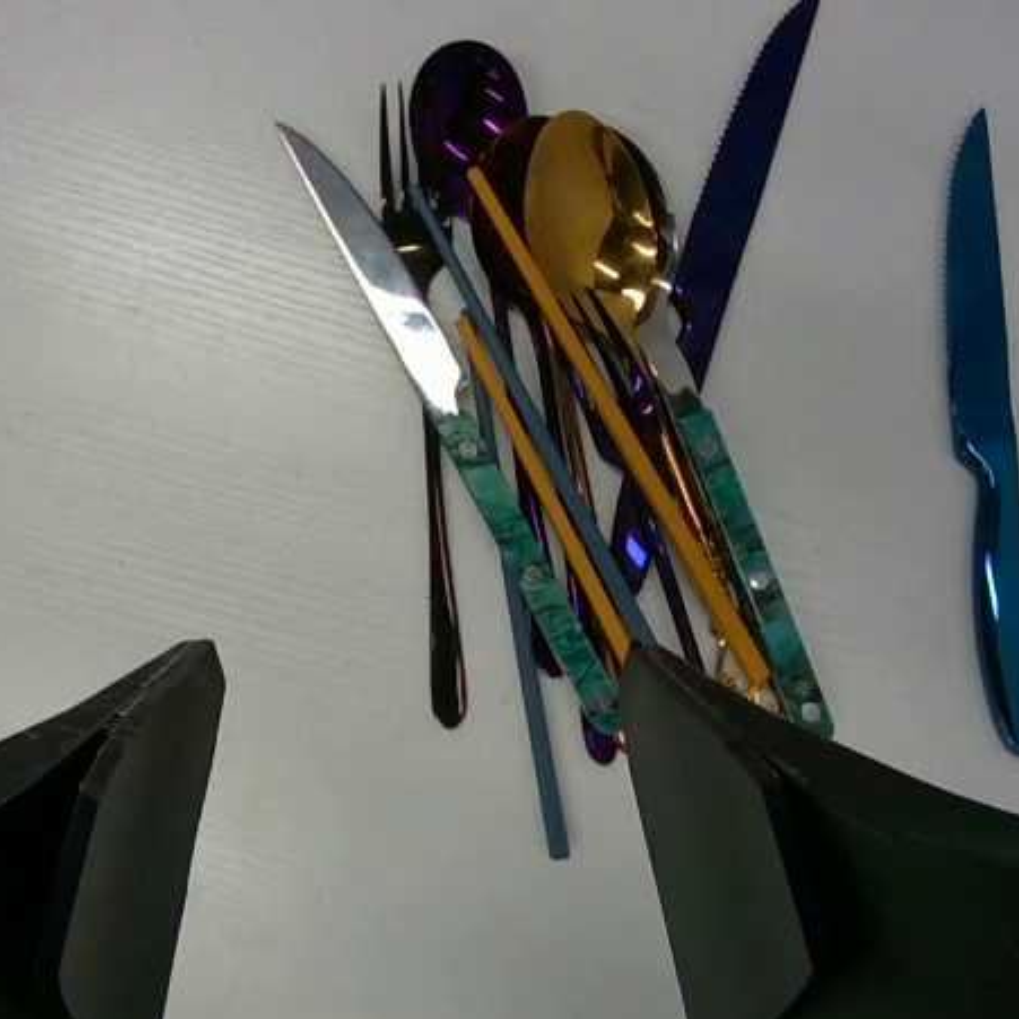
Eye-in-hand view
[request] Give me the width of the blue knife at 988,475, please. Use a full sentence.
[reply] The breadth of the blue knife at 988,475 is about 20 millimetres.
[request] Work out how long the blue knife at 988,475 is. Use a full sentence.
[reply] Measured along its longest side, the blue knife at 988,475 is about 200 millimetres.
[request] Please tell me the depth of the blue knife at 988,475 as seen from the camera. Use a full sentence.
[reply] The range from the camera to the blue knife at 988,475 is 289 millimetres.
